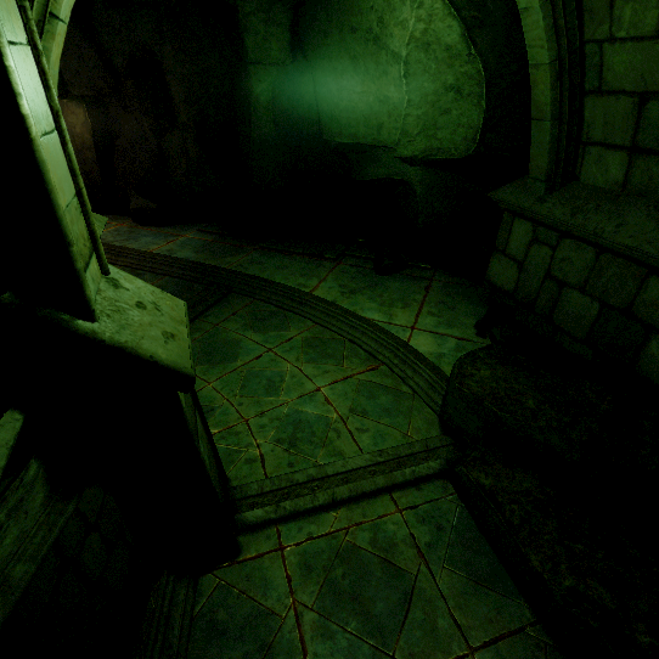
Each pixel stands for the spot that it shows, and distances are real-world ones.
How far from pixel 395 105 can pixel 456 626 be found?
21.4 ft

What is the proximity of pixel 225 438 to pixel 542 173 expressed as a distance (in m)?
5.58

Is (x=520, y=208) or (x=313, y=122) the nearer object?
(x=520, y=208)

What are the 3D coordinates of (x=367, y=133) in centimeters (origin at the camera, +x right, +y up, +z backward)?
(69, 350, -691)

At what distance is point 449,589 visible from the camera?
3320 mm

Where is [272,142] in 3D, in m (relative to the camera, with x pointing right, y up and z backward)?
(-1.22, 4.05, -8.43)

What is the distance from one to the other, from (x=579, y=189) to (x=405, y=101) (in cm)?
277

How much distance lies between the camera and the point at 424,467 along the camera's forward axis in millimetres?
4278

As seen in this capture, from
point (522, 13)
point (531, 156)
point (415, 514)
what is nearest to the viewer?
point (415, 514)

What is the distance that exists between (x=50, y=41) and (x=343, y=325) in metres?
4.84

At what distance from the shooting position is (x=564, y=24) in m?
4.28

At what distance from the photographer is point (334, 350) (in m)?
6.22

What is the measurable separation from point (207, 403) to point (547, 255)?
5295 mm

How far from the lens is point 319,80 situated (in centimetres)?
755

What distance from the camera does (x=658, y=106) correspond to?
13.3 feet

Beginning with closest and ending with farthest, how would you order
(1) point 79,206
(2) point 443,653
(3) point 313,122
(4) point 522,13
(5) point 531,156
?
(1) point 79,206, (2) point 443,653, (4) point 522,13, (5) point 531,156, (3) point 313,122

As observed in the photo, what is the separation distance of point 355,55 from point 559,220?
4151 mm

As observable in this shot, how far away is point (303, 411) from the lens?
16.6 ft

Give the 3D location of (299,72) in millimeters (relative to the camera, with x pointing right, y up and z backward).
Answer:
(-632, 5479, -8266)

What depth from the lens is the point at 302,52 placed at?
8496mm

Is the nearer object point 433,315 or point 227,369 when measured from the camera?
point 227,369

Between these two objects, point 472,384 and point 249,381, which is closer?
point 472,384

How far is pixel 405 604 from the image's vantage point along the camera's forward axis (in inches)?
127
